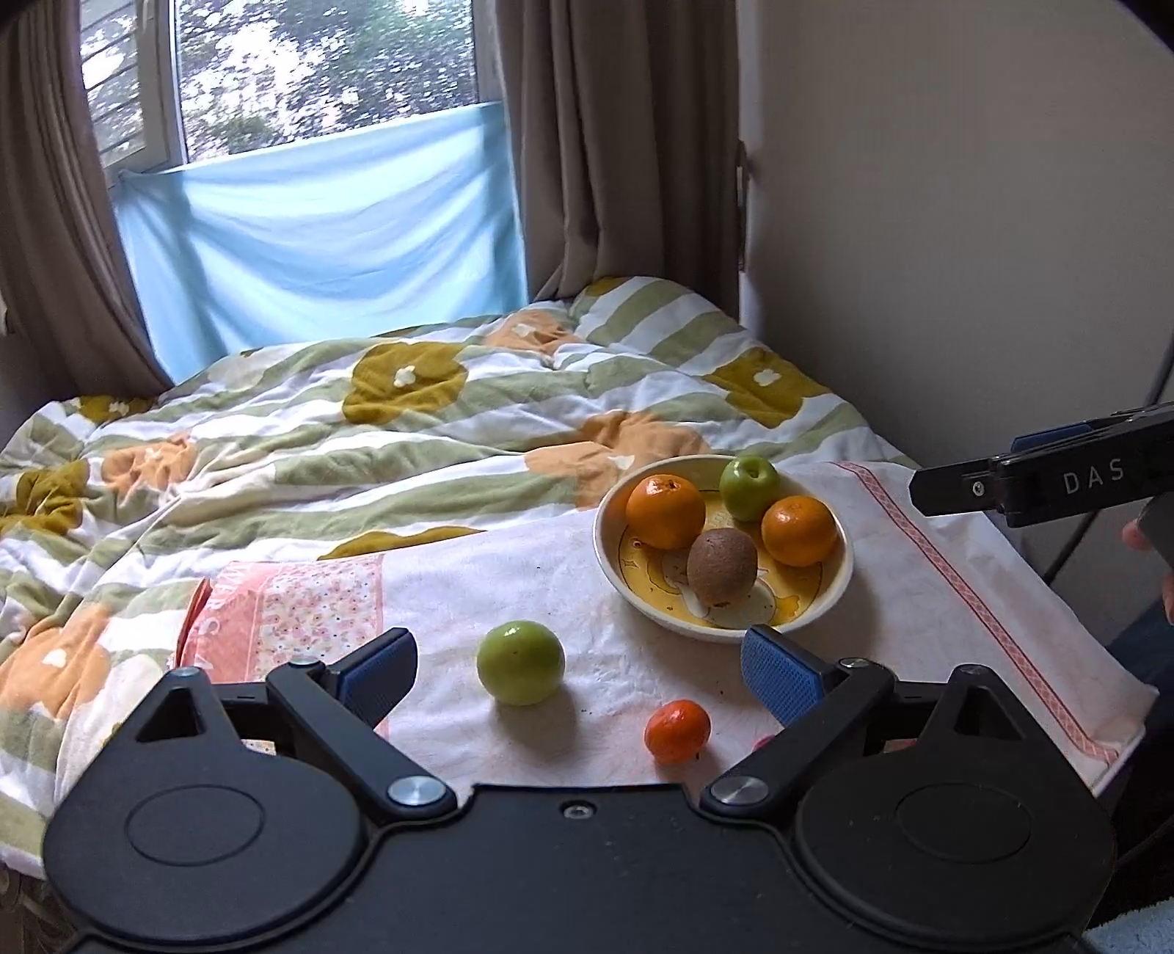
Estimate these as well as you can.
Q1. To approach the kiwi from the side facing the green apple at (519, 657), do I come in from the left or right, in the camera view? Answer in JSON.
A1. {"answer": "left"}

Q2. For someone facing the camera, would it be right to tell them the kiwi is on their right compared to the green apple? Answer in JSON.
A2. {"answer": "no"}

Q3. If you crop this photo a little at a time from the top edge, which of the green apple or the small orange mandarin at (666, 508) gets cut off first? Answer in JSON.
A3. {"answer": "the small orange mandarin"}

